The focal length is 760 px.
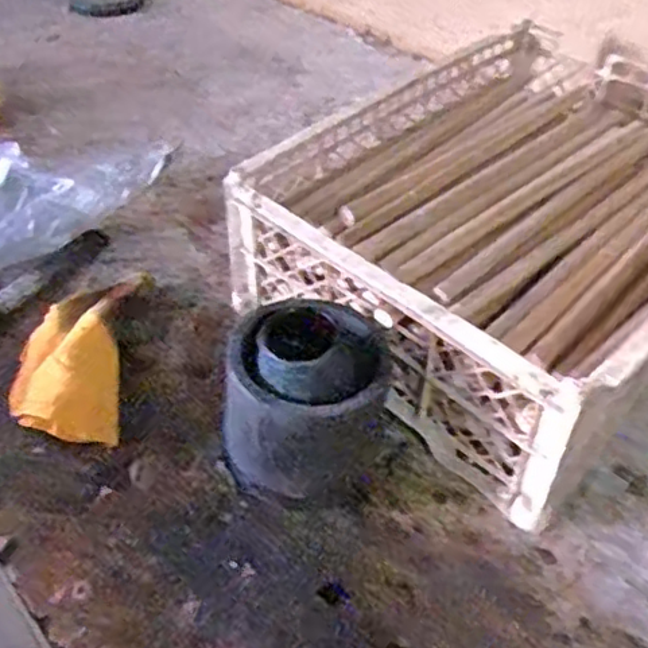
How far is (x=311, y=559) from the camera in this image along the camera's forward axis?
1.595ft

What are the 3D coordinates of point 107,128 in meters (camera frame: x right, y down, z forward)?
(-0.254, -0.229, 0.876)

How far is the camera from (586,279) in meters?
0.549

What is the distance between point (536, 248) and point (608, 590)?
0.237 metres

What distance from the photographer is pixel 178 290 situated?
2.145 feet

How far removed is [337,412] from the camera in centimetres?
48.2

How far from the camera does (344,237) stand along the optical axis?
21.90 inches

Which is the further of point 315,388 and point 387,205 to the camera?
point 387,205

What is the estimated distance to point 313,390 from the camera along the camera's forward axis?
0.471 m

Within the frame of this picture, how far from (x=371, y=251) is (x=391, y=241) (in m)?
0.021

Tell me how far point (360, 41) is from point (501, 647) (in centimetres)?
81.8

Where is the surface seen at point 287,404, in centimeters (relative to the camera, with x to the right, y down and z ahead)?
(-2.2, 4.9, 47.1)

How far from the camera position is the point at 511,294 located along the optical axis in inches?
21.21

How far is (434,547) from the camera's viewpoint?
493 mm

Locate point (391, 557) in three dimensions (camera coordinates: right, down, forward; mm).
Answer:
(42, 145, 487)

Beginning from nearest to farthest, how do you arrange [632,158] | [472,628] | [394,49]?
1. [472,628]
2. [632,158]
3. [394,49]

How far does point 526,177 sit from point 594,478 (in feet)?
0.806

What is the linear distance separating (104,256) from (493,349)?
0.382 metres

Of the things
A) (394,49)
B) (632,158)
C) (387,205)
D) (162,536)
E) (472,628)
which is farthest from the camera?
(394,49)

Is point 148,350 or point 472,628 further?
point 148,350

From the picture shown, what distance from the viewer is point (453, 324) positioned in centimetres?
46.4

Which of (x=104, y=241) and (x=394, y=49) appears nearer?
(x=104, y=241)

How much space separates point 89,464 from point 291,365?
0.557 ft
